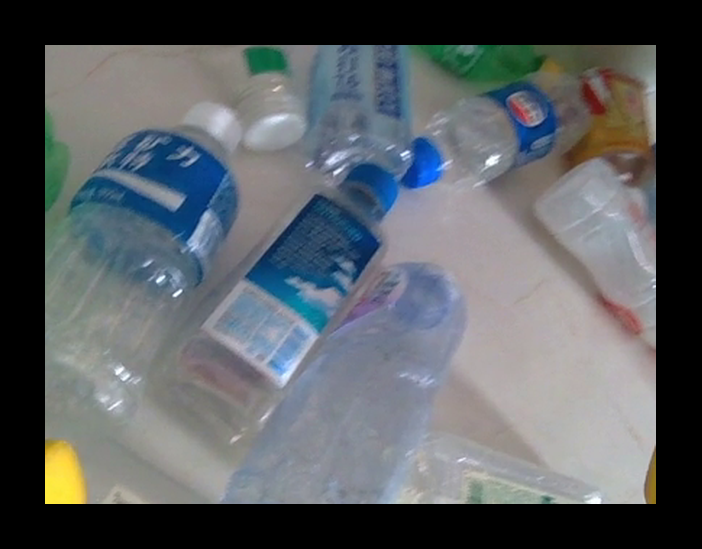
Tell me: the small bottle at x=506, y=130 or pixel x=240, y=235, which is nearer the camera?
pixel x=240, y=235

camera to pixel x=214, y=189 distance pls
roughly 0.247 metres

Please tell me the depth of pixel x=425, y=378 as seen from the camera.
roughly 0.228 metres

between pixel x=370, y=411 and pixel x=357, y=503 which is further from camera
pixel x=370, y=411

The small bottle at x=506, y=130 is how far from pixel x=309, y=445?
roughly 0.253 metres

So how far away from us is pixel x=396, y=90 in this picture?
roughly 0.326 metres

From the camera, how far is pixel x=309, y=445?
roughly 0.184 metres

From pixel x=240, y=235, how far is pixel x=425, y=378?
roughly 0.135 metres

